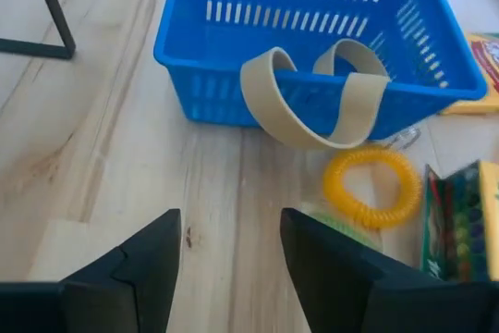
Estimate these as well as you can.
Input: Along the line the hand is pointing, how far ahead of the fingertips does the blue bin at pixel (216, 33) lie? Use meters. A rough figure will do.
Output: 0.15 m.
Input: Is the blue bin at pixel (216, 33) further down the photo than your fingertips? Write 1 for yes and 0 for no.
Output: 0.
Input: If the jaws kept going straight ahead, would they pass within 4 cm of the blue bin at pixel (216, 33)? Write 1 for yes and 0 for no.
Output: 0
